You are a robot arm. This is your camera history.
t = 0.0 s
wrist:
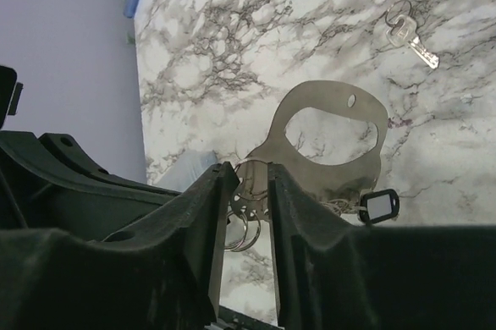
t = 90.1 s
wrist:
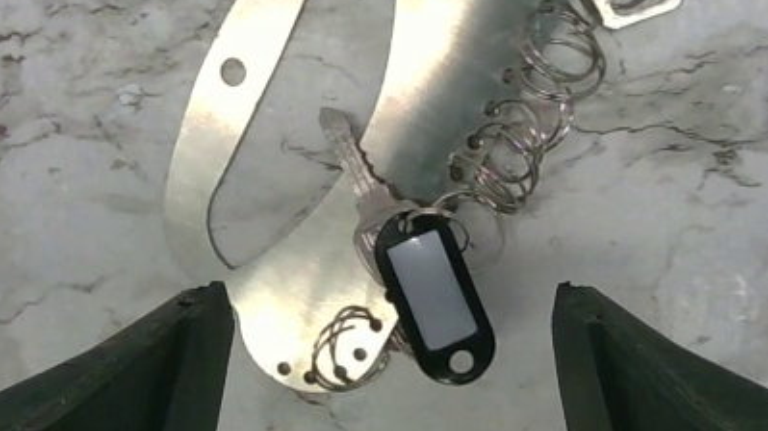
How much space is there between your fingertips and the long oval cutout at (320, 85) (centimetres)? About 8.7 centimeters
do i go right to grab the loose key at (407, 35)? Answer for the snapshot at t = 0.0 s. Yes
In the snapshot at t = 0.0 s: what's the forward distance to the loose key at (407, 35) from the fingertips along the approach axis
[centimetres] About 14.6 centimeters
